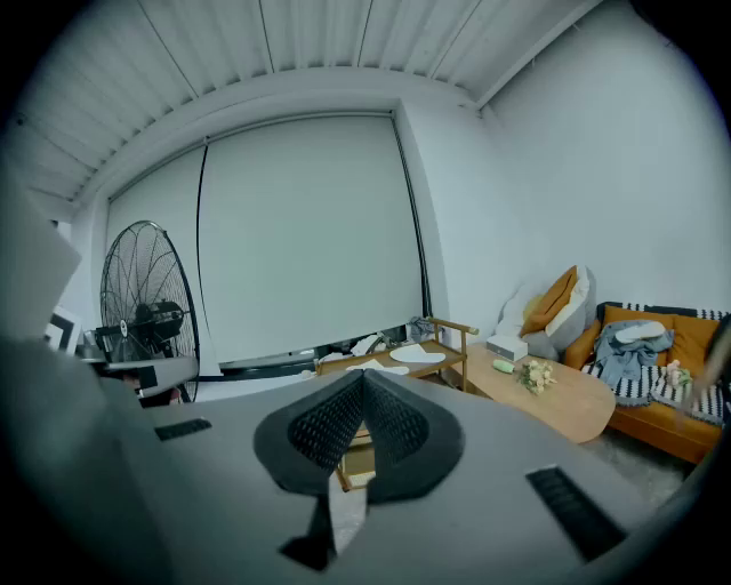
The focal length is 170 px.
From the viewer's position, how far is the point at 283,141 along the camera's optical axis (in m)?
1.068

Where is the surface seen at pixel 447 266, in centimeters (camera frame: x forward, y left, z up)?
(111.1, -55.8, 15.0)

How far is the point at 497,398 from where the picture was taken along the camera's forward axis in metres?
0.571

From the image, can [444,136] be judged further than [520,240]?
No

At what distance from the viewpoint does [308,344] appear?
1201 millimetres

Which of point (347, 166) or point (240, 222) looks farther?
point (347, 166)

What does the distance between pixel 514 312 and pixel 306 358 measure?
70.66 inches

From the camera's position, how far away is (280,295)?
113.6cm

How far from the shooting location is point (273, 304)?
1.127 metres

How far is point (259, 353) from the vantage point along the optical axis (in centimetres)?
111.6

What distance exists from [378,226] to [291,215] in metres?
0.647

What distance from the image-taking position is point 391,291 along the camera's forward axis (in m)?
1.330

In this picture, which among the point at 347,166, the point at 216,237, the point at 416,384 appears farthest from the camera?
the point at 347,166

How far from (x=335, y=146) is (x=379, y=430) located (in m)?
1.663

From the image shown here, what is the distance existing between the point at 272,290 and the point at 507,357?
62.48 inches

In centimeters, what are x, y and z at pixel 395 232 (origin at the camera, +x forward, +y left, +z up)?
(130.4, -23.6, 44.1)

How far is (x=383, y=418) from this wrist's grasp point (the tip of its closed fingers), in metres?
0.035

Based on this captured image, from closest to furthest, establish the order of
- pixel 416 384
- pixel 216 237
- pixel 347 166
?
pixel 416 384, pixel 216 237, pixel 347 166

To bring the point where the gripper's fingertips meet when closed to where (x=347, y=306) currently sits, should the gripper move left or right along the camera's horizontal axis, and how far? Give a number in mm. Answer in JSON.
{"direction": "left", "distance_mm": 125}

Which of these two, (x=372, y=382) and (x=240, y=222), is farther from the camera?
(x=240, y=222)

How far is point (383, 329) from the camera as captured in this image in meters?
1.341

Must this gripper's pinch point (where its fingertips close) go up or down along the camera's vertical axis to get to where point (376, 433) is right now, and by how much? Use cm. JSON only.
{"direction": "down", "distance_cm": 3.6}

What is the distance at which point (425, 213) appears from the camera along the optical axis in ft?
3.928

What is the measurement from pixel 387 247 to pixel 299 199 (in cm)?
75.0

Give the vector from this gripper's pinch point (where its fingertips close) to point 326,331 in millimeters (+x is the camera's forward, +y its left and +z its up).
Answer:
(1121, 284, -265)

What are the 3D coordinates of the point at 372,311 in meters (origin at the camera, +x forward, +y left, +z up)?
(1.305, -0.055, -0.173)

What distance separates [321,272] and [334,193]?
0.602 m
